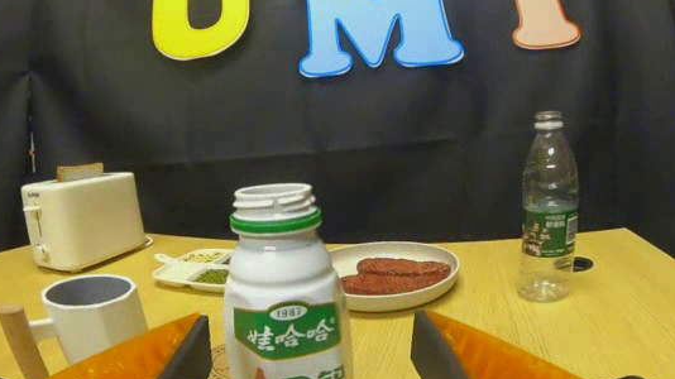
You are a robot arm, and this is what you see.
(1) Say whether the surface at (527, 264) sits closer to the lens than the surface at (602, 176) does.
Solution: Yes.
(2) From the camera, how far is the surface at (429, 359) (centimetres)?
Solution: 13.2cm.
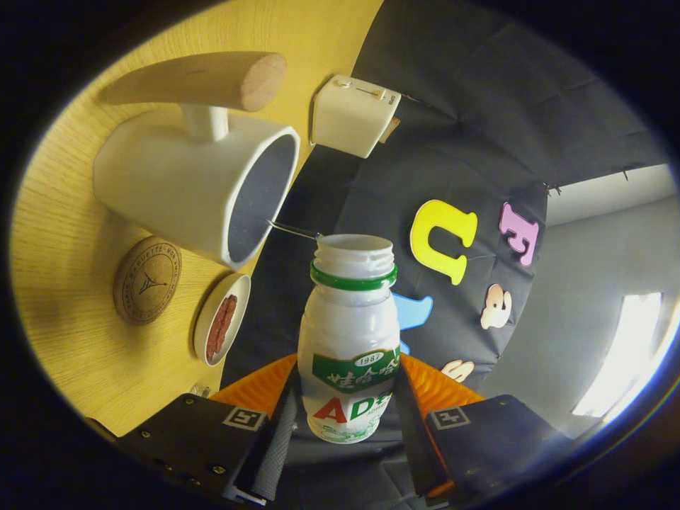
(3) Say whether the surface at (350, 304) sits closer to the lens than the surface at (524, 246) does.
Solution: Yes.
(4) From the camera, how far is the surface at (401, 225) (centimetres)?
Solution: 83.0cm.
